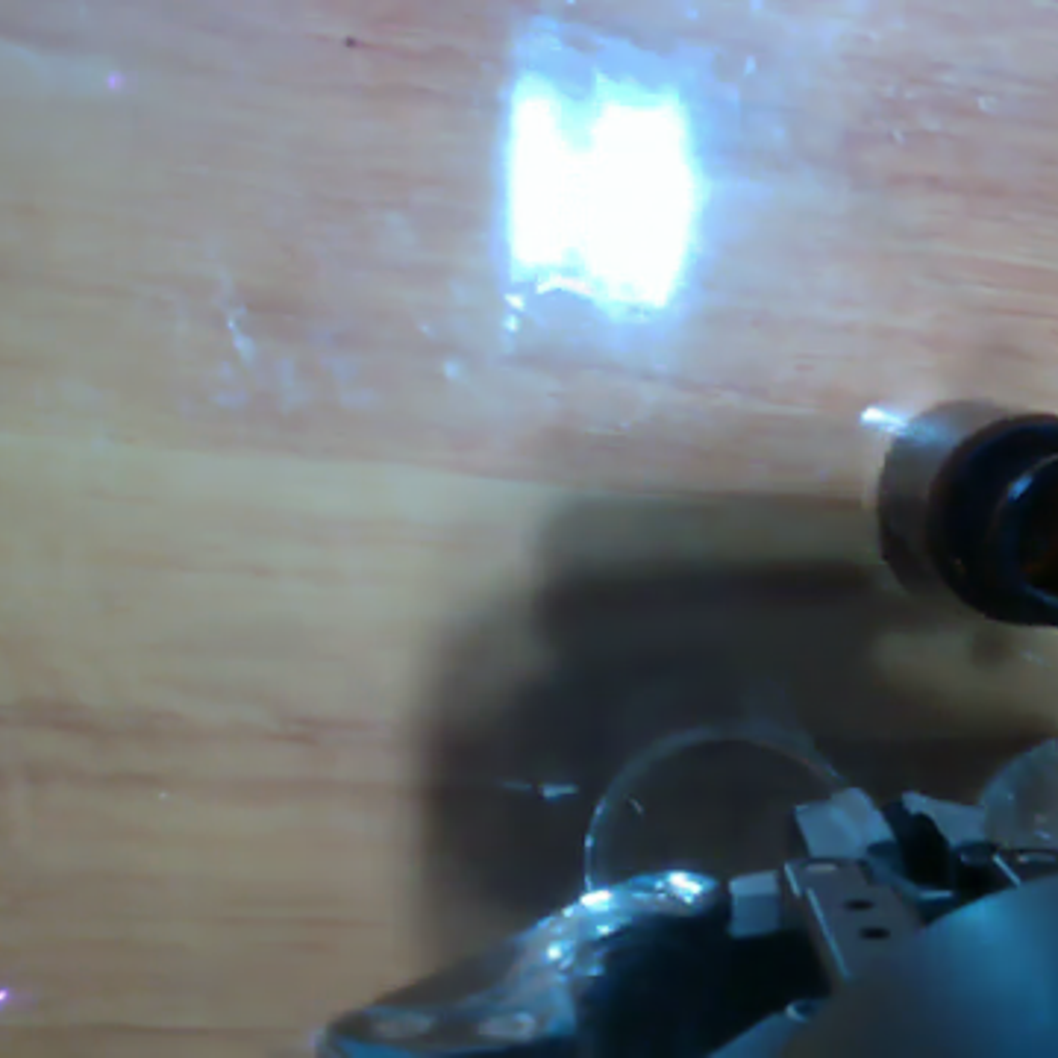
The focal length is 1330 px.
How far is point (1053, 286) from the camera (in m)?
0.406
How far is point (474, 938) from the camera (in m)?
0.429
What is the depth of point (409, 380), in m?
0.404
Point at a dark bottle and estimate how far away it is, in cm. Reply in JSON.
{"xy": [1027, 524], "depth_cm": 31.9}
